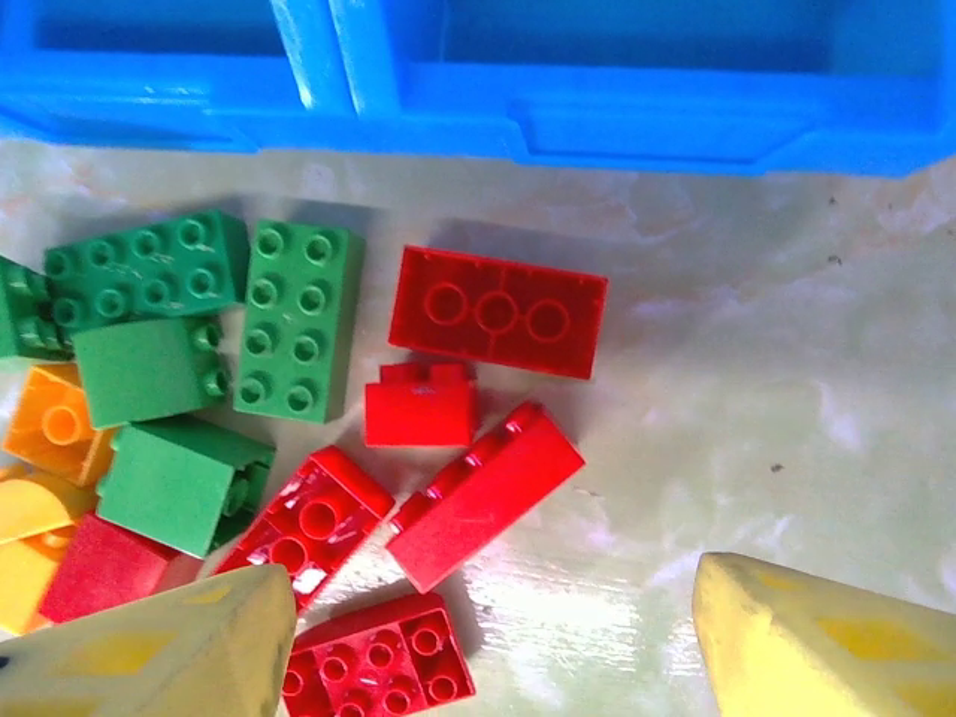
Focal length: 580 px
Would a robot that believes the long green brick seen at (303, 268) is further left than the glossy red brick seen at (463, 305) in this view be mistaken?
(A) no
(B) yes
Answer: (A)
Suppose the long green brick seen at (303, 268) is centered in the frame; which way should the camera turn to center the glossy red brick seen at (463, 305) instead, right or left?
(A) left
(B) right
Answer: (B)
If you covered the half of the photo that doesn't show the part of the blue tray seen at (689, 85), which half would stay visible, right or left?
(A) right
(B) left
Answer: (A)
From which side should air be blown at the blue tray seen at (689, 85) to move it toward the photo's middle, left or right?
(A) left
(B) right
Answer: (B)
